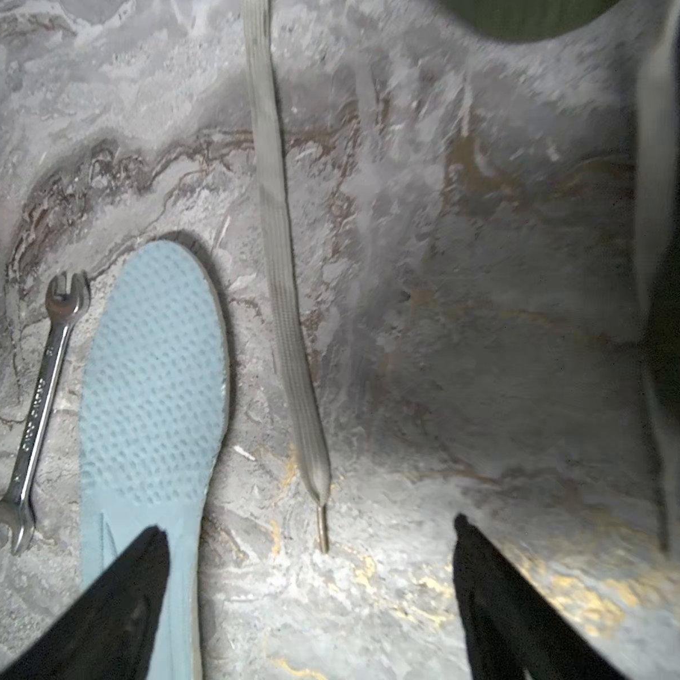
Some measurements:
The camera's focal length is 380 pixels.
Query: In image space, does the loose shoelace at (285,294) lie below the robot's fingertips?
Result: No.
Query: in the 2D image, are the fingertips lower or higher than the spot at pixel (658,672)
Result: The fingertips are higher in the 2D image.
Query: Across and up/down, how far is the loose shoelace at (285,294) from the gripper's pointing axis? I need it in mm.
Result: It's 13 millimetres to the left and 28 millimetres up in the gripper's frame.
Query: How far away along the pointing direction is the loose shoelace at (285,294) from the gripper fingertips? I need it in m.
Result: 0.091 metres along the approach axis.
